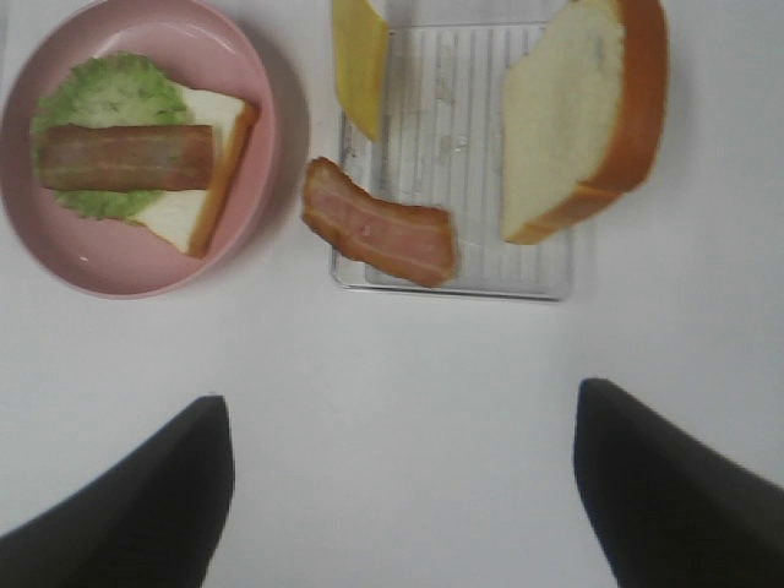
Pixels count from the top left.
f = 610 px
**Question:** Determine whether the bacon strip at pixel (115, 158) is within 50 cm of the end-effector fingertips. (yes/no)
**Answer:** Yes.

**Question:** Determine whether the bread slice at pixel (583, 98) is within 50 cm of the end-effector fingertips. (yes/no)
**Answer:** Yes.

